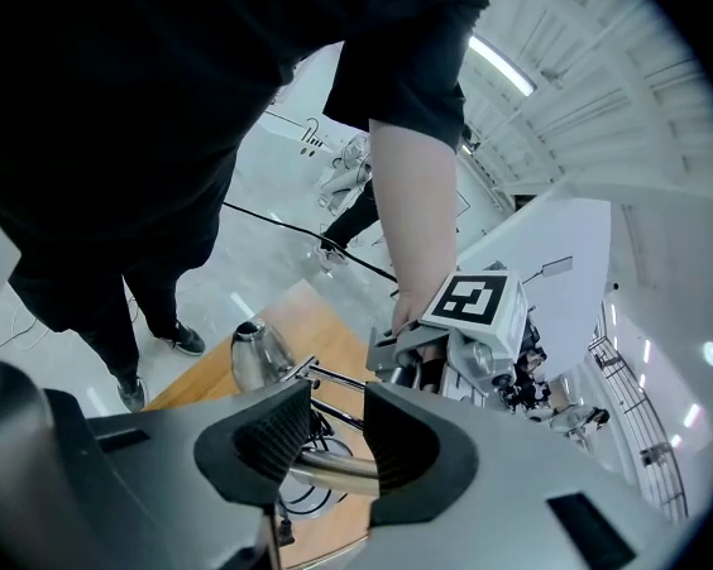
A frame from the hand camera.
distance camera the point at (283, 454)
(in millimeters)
70mm
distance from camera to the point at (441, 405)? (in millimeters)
64mm
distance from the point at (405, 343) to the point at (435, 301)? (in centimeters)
4.6cm
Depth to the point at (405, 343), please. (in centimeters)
15.7cm
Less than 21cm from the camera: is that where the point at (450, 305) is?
yes
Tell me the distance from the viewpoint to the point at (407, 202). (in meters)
0.191m
